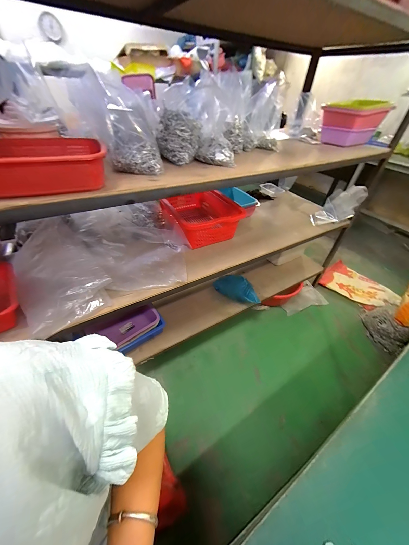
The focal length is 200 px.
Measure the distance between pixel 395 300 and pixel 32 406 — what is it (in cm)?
191.8

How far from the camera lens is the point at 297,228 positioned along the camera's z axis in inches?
44.21

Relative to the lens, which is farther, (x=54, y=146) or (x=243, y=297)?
(x=243, y=297)

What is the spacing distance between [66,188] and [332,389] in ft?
4.690

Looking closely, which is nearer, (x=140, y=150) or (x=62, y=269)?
(x=140, y=150)

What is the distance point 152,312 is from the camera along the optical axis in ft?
3.260

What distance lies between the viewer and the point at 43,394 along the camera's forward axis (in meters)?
0.134

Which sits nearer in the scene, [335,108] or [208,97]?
[208,97]

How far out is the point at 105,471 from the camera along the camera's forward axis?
0.179m

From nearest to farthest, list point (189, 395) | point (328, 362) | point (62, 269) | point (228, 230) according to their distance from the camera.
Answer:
point (62, 269)
point (228, 230)
point (189, 395)
point (328, 362)

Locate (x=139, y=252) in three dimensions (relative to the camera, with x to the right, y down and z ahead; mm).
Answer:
(-279, -88, 879)

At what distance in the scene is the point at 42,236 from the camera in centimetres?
71.9

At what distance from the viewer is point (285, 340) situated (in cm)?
127.3

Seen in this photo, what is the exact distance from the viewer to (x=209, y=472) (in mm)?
862

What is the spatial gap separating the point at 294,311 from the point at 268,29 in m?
1.412

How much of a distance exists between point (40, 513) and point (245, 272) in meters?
1.351

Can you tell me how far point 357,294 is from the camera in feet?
5.016

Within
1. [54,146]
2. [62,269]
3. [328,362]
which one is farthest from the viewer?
[328,362]

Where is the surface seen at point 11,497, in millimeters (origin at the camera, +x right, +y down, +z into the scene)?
(-114, 133, 120)

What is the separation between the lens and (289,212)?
1.244 metres

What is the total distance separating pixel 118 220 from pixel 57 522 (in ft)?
2.924

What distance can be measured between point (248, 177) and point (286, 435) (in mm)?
1119

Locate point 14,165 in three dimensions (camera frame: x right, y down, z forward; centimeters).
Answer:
(-32.0, -17.9, 34.2)
